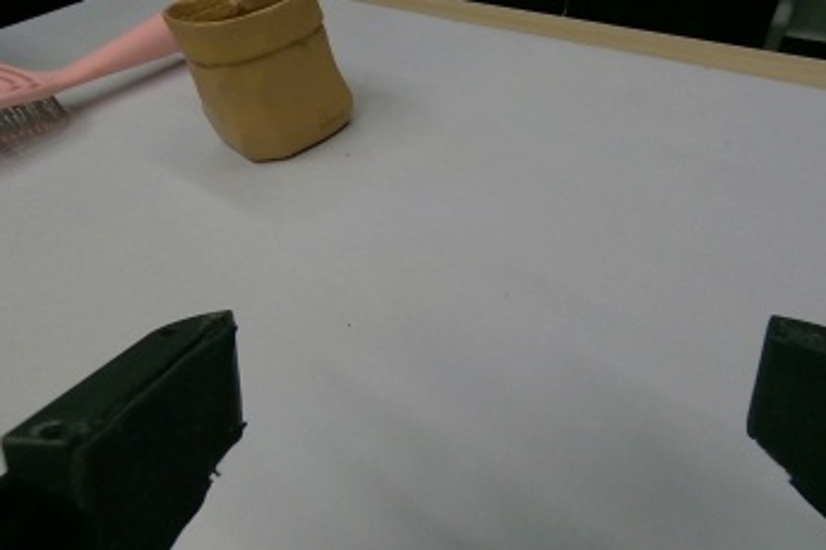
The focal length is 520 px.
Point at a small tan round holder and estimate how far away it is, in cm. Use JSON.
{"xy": [274, 90], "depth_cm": 27.1}
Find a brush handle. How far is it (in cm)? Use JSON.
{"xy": [147, 42], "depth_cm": 37.9}
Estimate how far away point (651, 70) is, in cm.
34.0
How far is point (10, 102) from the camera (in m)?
0.326
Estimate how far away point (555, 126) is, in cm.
30.1
